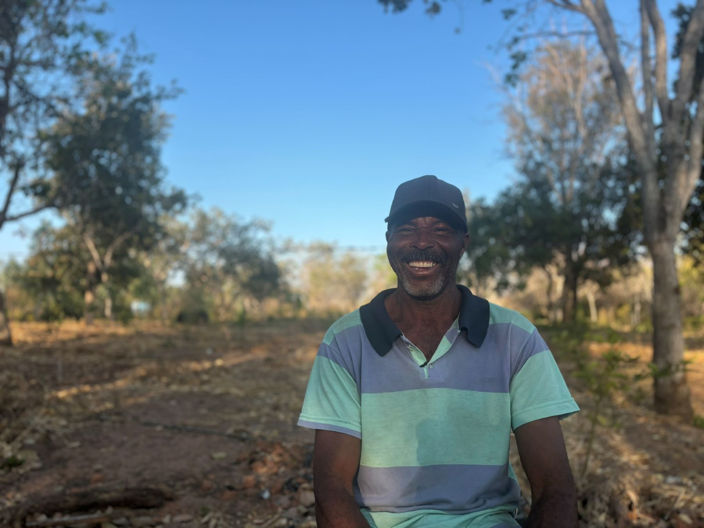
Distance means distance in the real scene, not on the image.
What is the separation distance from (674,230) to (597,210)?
50.0 ft

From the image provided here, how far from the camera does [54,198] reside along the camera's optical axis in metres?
15.3

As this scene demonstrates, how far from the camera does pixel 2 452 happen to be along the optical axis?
4.61 m

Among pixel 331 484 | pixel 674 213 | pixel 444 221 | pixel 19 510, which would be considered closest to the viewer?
pixel 331 484

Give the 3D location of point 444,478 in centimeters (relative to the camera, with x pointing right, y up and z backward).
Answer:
(32, -73, -192)

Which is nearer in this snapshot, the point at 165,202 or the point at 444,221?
the point at 444,221

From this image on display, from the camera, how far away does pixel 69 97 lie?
13.3 metres

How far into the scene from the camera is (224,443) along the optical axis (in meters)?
5.31

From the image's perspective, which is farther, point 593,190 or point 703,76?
point 593,190

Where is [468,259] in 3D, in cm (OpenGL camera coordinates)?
(487, 20, -2353)

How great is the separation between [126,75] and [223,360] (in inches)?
313

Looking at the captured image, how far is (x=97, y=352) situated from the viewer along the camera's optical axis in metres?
12.9

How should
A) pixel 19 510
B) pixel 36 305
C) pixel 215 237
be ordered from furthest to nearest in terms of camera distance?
pixel 215 237 > pixel 36 305 > pixel 19 510

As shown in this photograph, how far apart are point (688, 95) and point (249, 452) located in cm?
677

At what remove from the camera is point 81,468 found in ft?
14.7

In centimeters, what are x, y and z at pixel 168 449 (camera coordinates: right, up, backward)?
(-165, -166, -505)

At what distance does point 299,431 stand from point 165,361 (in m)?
6.63

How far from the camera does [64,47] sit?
12211 millimetres

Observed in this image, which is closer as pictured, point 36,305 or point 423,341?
point 423,341

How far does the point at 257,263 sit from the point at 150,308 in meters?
8.76

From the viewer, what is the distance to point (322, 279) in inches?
2426

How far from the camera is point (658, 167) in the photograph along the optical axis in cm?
890

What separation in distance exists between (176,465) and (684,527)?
3.63 metres
